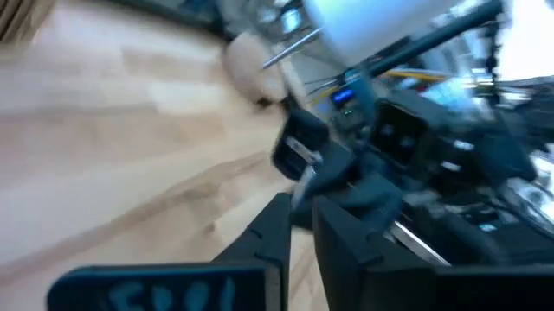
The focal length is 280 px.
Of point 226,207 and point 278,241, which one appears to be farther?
point 226,207

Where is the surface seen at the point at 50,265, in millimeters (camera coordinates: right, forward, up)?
(-153, 185, -72)

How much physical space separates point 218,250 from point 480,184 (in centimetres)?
25.7

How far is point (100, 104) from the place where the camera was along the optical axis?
25.8 cm

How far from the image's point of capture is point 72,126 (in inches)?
9.06

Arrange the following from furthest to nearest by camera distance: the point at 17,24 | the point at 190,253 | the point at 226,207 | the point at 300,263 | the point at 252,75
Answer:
the point at 252,75 > the point at 300,263 > the point at 226,207 > the point at 190,253 > the point at 17,24

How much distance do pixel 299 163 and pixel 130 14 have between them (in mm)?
273

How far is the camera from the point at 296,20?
9.224 feet

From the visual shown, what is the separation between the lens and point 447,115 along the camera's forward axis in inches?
7.90

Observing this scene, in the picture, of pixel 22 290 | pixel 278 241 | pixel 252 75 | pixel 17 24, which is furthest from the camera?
pixel 252 75

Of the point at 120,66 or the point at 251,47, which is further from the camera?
the point at 251,47

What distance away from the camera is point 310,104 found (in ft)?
2.369

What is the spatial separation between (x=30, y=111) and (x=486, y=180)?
36.5cm

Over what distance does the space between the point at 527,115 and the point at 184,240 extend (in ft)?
1.435

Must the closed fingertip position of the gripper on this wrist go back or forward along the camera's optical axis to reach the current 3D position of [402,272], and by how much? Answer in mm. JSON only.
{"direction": "back", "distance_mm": 64}

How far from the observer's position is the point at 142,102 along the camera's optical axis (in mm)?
298

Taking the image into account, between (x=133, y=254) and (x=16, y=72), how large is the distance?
167mm

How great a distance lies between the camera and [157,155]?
0.940ft

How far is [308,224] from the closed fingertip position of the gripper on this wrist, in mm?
75

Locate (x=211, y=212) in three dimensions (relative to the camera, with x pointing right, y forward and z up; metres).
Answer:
(-0.076, 0.315, -0.062)

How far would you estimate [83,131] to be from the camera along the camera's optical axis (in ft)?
0.775

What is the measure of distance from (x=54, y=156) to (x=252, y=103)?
0.320m

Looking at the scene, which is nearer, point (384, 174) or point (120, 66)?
point (384, 174)

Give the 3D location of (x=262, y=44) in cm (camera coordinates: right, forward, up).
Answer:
(-3.2, 54.4, 22.2)

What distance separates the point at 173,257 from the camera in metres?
0.257

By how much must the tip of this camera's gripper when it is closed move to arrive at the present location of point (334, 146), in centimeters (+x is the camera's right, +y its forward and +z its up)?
(3.4, 11.8, 2.9)

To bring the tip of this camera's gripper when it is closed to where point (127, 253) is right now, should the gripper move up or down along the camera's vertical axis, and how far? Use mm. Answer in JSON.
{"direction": "down", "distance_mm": 59}
